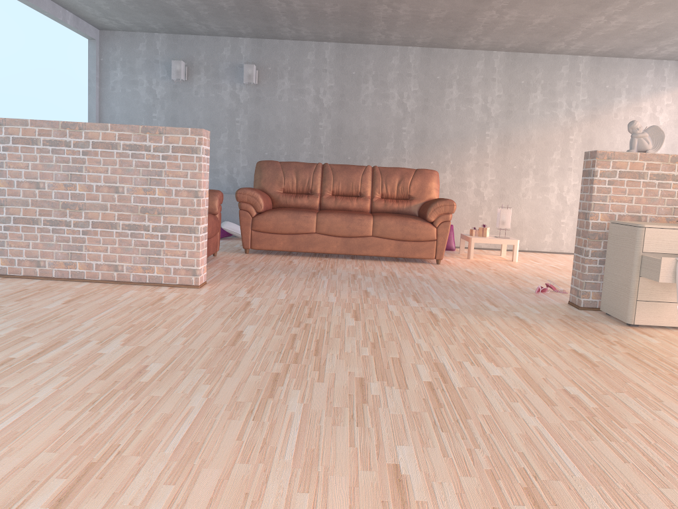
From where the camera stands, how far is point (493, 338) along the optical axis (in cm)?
305

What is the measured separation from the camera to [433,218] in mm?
5778

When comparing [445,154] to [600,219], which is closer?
[600,219]

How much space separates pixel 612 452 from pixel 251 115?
21.0 feet

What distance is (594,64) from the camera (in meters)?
7.27

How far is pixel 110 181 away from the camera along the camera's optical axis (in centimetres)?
388

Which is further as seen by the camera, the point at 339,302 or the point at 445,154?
the point at 445,154

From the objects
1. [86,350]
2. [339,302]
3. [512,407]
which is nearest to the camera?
[512,407]

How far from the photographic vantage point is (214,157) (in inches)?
294

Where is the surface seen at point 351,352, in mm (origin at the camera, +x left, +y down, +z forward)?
(-58, 444, 2650)

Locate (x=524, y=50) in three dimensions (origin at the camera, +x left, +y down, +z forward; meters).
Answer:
(-2.26, -2.48, 7.16)

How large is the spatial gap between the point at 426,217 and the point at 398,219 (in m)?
0.28

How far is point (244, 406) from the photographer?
1.96 metres

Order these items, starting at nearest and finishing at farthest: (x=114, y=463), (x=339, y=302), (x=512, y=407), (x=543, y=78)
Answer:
(x=114, y=463), (x=512, y=407), (x=339, y=302), (x=543, y=78)

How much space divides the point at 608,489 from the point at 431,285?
121 inches

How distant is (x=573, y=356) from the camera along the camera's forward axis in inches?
110

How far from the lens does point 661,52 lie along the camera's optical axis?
22.5ft

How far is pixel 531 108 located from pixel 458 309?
4515 mm

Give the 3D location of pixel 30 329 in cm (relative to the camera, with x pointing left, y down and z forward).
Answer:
(144, 35, 274)

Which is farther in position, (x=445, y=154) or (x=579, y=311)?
(x=445, y=154)

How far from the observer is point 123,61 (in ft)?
24.1

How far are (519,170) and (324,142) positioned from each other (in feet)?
8.20

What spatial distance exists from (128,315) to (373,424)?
1.76 m
